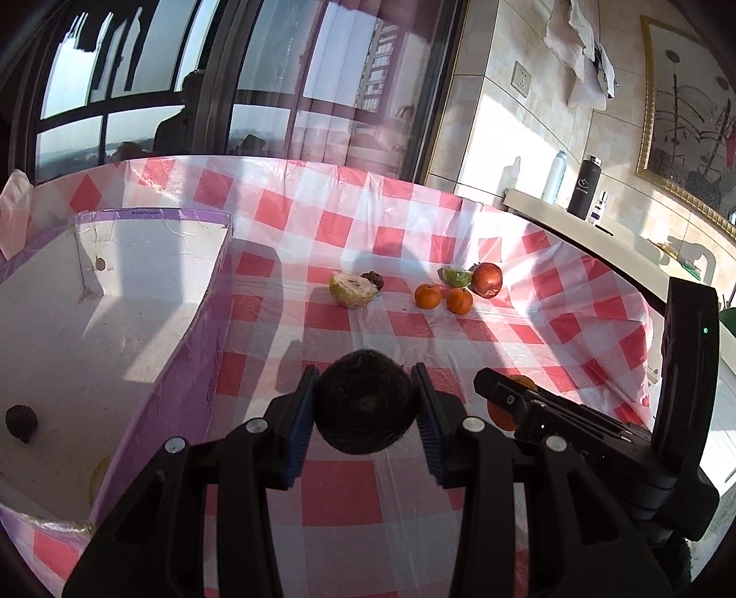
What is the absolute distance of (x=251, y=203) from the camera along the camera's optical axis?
420mm

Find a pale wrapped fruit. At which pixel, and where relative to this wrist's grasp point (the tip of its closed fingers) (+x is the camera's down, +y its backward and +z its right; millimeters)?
(352,290), offset (-51, -237, -18)

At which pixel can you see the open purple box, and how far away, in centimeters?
[175, 396], 11.5 centimeters

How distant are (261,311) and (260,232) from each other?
17.3 centimetres

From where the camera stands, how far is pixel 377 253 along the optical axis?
529 millimetres

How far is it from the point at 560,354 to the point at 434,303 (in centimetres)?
25.1

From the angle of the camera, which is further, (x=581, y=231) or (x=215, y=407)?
(x=581, y=231)

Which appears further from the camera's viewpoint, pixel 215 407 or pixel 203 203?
pixel 203 203

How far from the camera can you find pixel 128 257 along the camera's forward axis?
0.26 metres

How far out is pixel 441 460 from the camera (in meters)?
0.07

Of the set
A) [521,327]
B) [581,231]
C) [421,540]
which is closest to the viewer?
[421,540]

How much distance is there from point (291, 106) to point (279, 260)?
0.39 m

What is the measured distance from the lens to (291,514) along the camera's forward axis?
0.15 m

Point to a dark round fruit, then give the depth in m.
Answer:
[364,407], 0.098 m

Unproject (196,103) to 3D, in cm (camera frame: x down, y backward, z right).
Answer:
(-39.0, -37.6, -33.4)

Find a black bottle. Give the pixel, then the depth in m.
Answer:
[584,186], 0.577 m

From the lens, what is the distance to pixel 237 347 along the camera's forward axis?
0.906 ft

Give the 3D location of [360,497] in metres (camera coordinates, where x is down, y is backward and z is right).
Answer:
(0.143, -0.175, -0.004)

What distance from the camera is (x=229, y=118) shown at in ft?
1.36

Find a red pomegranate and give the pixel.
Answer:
(488, 279)

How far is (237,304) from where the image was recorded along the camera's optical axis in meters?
0.34

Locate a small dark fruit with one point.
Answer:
(374,278)

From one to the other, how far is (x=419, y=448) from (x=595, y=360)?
0.39 metres
